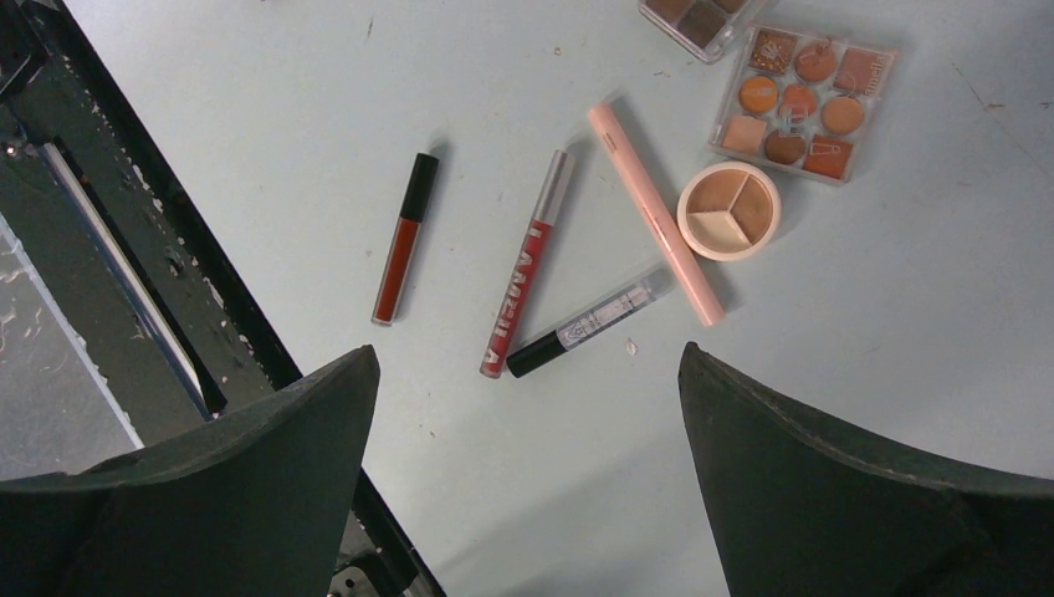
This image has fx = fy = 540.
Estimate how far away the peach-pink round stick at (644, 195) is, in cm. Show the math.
Actual size ≈ 12.9 cm
Edges: (595, 106), (716, 322)
Apparent size = √((716 - 595)² + (322 - 106)²) = 248 px
Depth = focal length × actual size / apparent size = 540 × 12.9 / 248 = 28.1 cm
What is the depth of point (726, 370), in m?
0.12
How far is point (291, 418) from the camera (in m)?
0.10
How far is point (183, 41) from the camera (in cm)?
34.8
